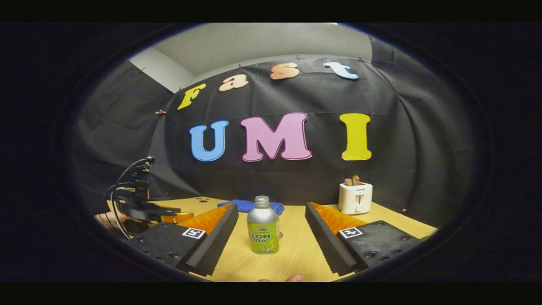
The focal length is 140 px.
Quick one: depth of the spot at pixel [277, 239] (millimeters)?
~246 mm

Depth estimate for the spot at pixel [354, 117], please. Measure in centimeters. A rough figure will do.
~60 cm

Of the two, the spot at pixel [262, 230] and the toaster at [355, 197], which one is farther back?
the toaster at [355, 197]

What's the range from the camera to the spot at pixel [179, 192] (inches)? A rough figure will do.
~30 in

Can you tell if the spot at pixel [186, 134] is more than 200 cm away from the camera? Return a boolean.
false

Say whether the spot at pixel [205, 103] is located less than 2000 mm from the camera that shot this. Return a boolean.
true

